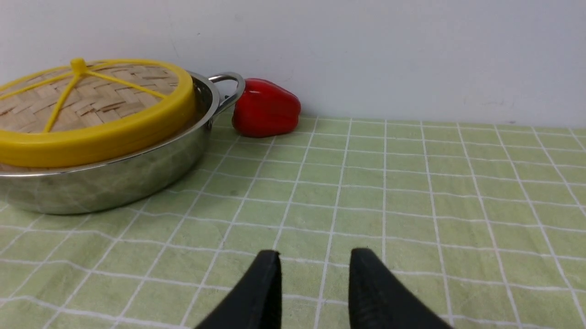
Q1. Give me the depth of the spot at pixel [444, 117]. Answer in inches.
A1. The depth is 22.1 inches.

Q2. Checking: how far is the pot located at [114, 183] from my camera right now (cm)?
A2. The pot located at [114, 183] sits about 37.6 centimeters away.

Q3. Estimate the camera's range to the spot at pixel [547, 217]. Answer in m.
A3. Its depth is about 0.379 meters.

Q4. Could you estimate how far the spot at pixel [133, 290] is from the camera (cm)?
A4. It's roughly 32.2 centimeters from the lens.

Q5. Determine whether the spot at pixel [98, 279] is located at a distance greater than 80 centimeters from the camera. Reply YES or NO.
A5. NO

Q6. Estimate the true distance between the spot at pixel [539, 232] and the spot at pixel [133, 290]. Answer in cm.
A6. My estimate is 34.0 centimeters.

